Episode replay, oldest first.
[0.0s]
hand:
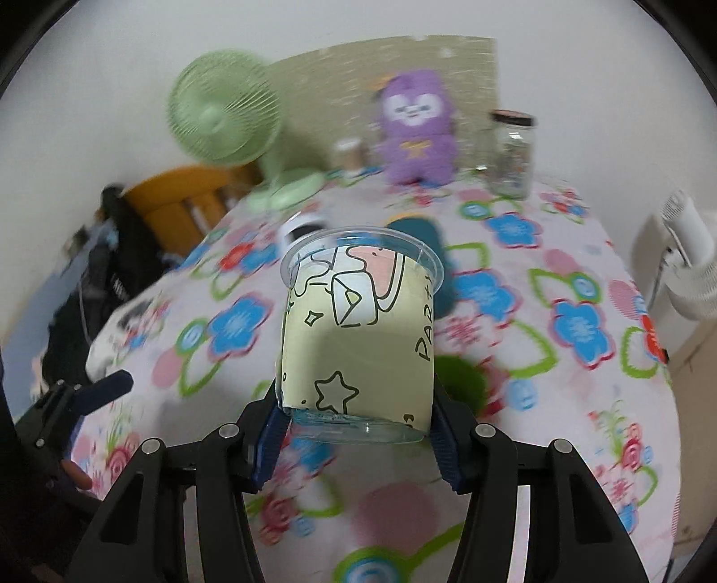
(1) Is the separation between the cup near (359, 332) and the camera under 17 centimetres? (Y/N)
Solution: Y
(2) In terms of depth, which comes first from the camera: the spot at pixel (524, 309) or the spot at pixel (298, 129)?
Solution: The spot at pixel (524, 309)
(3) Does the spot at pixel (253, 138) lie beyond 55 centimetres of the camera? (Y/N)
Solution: N
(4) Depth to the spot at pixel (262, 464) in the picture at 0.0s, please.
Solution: 7 centimetres
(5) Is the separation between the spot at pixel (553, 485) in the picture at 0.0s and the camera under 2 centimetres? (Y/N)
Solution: N
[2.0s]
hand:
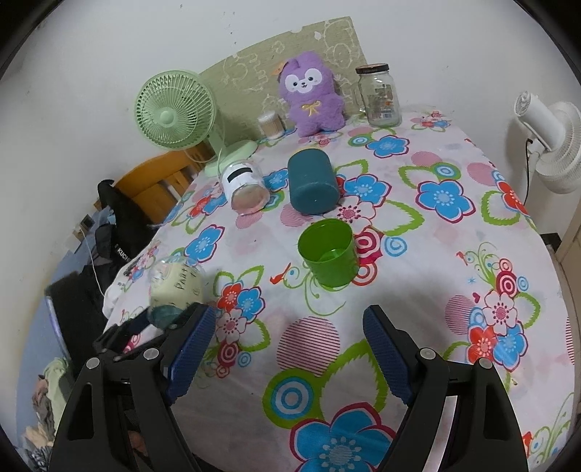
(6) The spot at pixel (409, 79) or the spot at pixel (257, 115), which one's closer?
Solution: The spot at pixel (409, 79)
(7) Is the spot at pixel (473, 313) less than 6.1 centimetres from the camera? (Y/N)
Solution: N
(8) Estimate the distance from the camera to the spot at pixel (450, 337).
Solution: 14 centimetres
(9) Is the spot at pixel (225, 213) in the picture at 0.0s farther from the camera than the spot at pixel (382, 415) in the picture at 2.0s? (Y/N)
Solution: Y
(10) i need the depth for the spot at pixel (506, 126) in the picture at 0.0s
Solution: 29 centimetres
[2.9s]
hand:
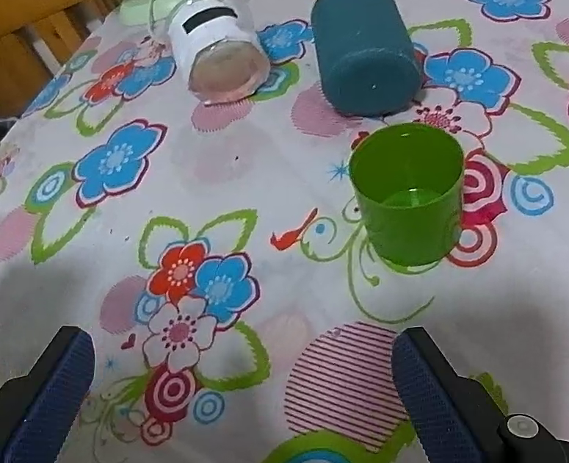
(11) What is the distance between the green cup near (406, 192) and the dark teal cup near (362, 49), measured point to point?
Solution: 9 centimetres
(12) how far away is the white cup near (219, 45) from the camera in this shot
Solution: 29 centimetres
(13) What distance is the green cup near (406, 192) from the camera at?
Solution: 23 centimetres
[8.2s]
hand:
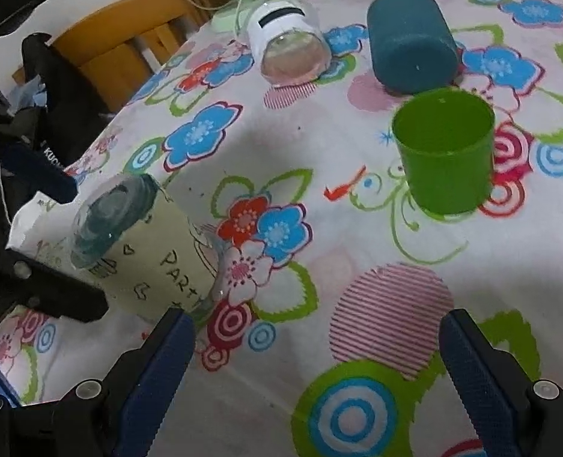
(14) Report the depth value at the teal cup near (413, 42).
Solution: 21 centimetres
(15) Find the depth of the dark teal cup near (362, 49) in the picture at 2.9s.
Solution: 25 centimetres
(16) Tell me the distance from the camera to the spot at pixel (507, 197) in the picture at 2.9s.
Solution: 22 centimetres
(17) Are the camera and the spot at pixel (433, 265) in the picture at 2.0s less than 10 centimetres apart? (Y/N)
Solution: N
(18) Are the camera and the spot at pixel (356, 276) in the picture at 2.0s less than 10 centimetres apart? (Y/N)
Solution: N
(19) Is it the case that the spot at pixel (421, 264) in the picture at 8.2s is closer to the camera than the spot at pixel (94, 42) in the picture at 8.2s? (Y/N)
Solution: Y
